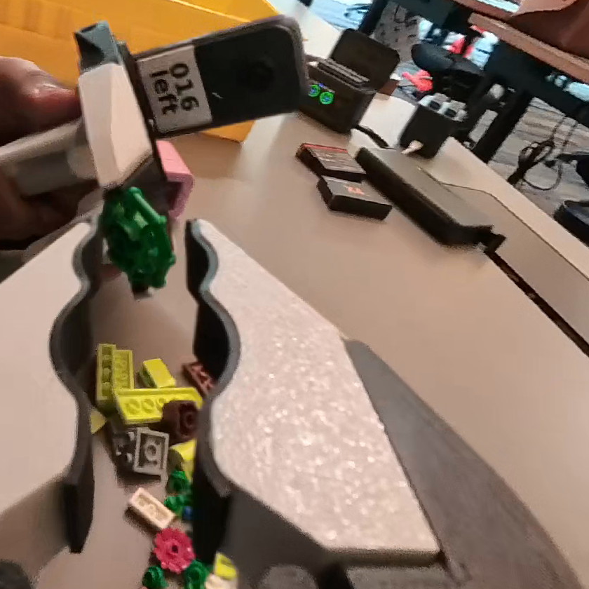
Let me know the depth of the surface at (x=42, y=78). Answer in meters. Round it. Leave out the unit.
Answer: 0.22
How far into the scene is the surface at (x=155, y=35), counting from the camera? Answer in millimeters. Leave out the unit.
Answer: 415
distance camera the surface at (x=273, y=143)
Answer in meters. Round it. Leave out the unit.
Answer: 0.55
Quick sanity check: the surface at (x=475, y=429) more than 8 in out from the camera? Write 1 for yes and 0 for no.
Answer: 1
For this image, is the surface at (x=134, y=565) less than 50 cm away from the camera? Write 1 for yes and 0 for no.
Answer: 1
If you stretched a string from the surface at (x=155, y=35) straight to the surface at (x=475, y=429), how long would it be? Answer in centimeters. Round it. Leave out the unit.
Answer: 34
